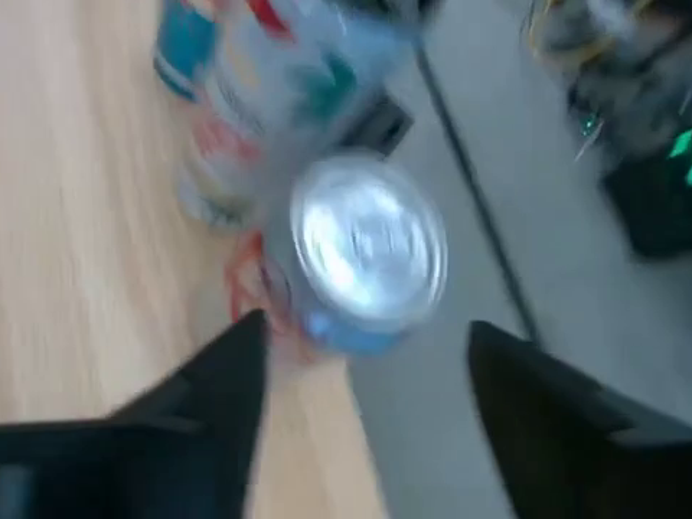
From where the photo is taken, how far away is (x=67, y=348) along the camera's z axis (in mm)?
202

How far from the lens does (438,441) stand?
1.307 m

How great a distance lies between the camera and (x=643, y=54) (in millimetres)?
2721

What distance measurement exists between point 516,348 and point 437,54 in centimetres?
218.1

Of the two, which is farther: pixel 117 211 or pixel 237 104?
pixel 117 211

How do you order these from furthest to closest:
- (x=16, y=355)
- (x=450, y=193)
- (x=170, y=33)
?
(x=450, y=193)
(x=170, y=33)
(x=16, y=355)

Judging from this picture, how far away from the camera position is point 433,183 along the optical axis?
175.7 cm

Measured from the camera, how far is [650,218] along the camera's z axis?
2163mm

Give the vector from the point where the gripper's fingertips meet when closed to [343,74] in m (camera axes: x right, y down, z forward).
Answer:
(-0.009, -0.074, 0.028)

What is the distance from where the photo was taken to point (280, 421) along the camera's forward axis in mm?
240

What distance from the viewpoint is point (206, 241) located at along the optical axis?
0.247 m

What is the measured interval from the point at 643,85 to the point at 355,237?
3.236m

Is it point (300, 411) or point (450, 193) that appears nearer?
point (300, 411)

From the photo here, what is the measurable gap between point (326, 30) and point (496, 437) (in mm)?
107

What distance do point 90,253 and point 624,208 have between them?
8.222ft

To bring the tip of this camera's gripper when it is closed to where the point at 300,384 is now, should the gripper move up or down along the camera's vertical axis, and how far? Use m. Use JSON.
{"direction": "down", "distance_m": 0.048}

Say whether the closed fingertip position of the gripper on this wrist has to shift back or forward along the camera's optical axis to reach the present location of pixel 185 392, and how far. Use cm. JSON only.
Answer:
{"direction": "back", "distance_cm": 4.3}

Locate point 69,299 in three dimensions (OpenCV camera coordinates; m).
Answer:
(-0.125, 0.018, 0.208)

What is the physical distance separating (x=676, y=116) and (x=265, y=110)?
273.6 cm

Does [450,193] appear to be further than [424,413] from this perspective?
Yes

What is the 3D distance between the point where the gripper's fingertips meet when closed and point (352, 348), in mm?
35

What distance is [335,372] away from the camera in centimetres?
26.3

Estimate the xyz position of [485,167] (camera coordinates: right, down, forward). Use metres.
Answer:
(0.568, -0.374, 1.929)

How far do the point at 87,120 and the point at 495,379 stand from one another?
0.764 feet

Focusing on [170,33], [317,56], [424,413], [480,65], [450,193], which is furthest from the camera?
[480,65]

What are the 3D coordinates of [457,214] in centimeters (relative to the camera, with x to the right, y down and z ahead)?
(41.6, -16.9, 175.9)

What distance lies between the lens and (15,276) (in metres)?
0.200
